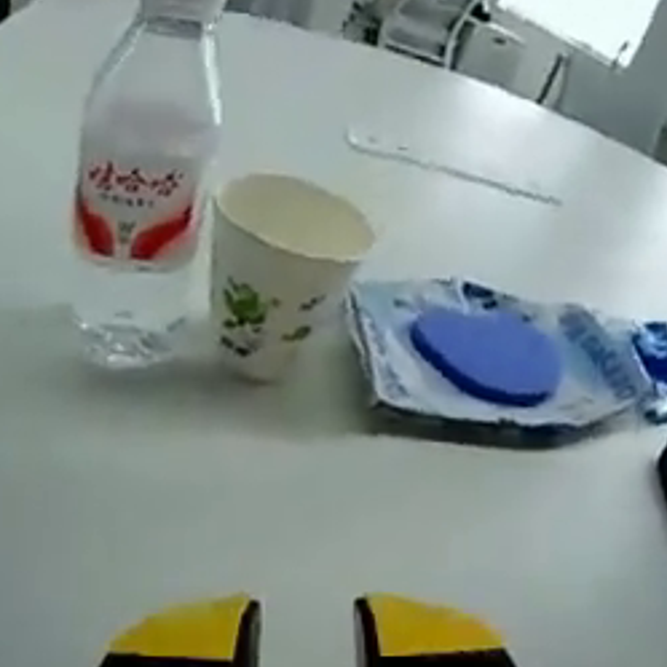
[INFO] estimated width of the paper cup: 60 millimetres
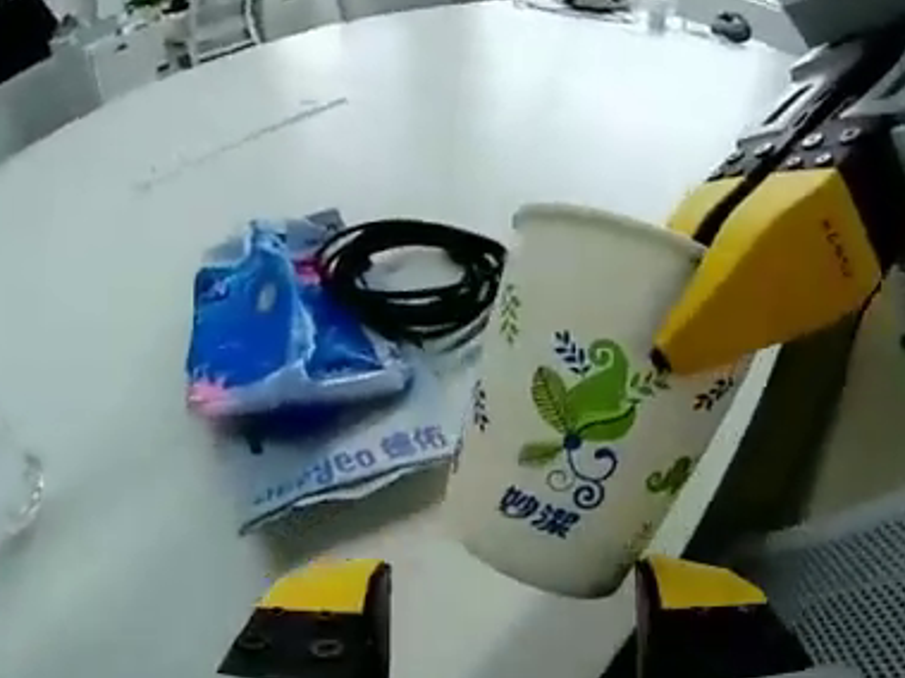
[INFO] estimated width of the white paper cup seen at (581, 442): 53 millimetres
